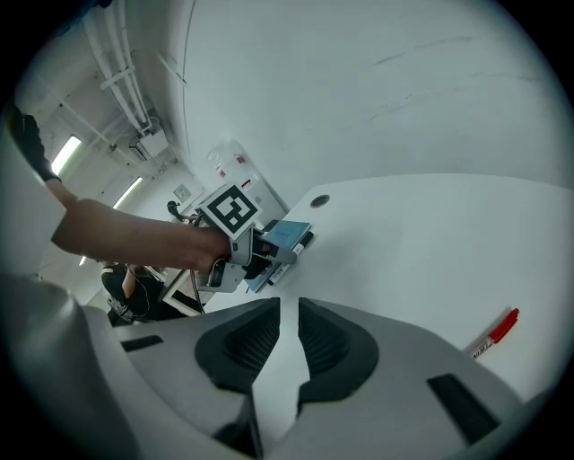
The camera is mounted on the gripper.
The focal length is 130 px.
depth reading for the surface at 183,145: 2207 mm
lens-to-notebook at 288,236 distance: 356 mm
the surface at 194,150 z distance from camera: 1990 mm
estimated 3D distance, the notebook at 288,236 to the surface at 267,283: 131 mm
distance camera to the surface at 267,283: 283 mm
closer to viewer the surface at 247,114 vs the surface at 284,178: The surface at 247,114
